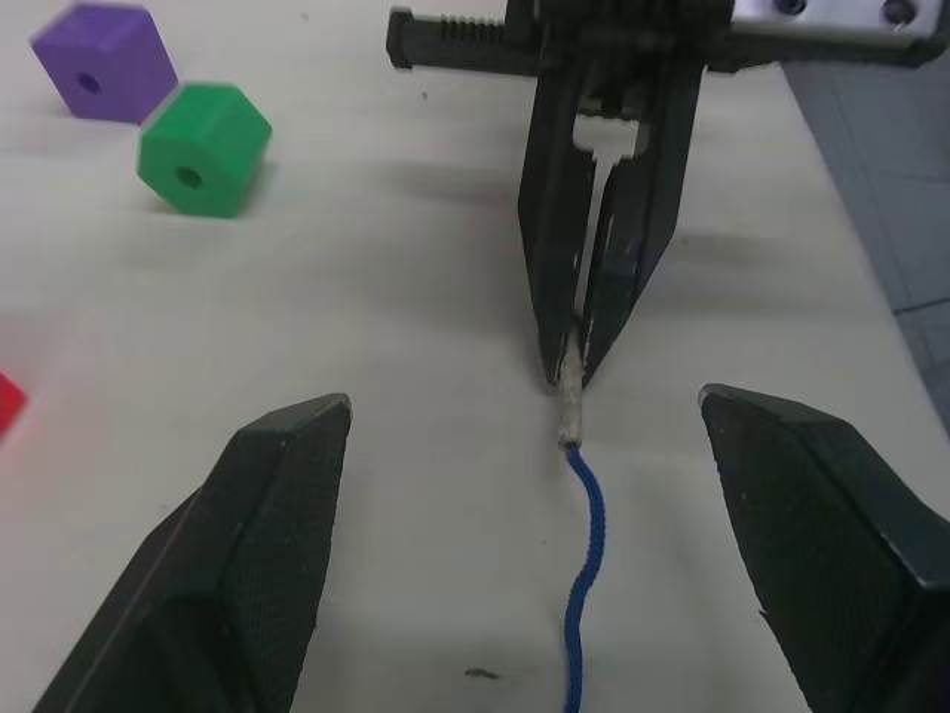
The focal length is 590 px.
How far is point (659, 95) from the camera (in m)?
0.130
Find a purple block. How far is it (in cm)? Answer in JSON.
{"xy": [104, 55], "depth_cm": 20.9}
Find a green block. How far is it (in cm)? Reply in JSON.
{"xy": [202, 147], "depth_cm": 16.7}
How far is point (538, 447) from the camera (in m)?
0.134
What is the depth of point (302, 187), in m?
0.199
